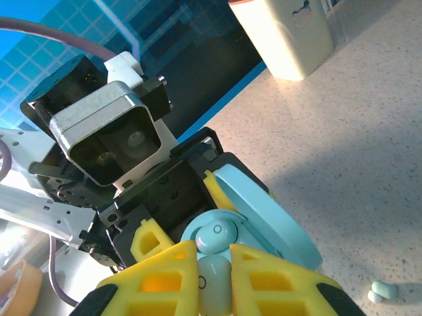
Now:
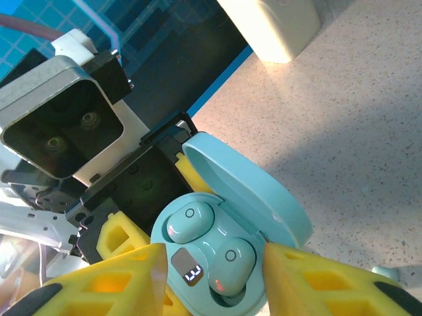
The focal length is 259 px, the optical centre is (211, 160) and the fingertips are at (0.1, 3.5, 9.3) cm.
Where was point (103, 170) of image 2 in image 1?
[135, 177]
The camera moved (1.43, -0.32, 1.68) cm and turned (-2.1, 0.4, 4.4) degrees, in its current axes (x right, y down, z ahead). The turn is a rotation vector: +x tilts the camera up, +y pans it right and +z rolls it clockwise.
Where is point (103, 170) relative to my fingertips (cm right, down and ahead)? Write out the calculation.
In image 1: (135, 177)
Lens distortion: small
Corrected for the turn = (135, 177) rotated by (2.1, -0.4, -4.4) degrees = (134, 173)
Disparity in x = 134 - 103 = 31 px
Pixels from centre = 134 - 211 = -77 px
Depth = (focal length * move right - pixels from centre * move ahead) / disparity = (259 * 1.43 - (-77) * 1.68) / 31 = (370.37 - (-129.36)) / 31 = 499.73 / 31 = 16.1 cm
Right of the camera = (x - centre x) * depth / focal length = (103 - 211) * 16.1 / 259 = -6.7 cm
Down from the camera = (y - centre y) * depth / focal length = (170 - 160) * 16.1 / 259 = 0.6 cm
From the fingertips = (right, down, depth) - fingertips = (-6.7, 0.6, 16.1) - (0.1, 3.5, 9.3) = (-6.8, -2.9, 6.8) cm
Between the fingers? no
